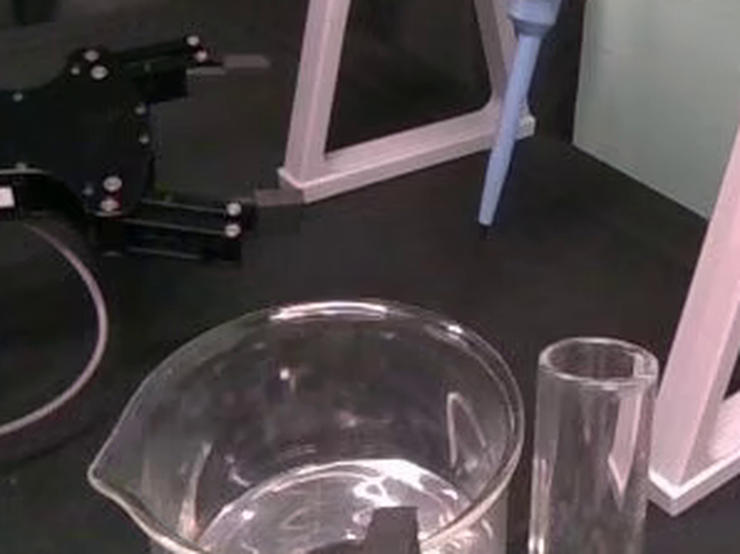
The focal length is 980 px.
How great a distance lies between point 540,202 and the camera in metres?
0.56

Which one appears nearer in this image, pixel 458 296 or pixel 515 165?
pixel 458 296

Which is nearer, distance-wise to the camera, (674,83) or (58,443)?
(58,443)

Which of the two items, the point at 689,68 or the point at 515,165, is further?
the point at 689,68

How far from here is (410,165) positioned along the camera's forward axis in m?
0.59

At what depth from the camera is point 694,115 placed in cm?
91.6

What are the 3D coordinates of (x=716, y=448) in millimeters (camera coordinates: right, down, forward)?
(135, 68, 370)

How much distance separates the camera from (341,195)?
1.879 ft

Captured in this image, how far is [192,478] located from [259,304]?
0.767 ft

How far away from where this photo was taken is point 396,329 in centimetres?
27.4

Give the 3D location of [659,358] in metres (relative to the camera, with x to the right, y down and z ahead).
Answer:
(0.136, 0.039, 0.447)

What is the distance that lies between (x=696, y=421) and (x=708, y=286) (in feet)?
0.17

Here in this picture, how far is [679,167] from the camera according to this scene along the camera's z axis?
0.96 metres

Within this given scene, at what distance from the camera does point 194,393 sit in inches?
10.32

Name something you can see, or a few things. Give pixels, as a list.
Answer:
- tube [589, 520]

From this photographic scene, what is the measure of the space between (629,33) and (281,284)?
0.59 metres

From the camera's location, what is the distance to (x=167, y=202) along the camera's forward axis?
1.232ft

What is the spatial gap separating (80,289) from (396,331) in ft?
0.88
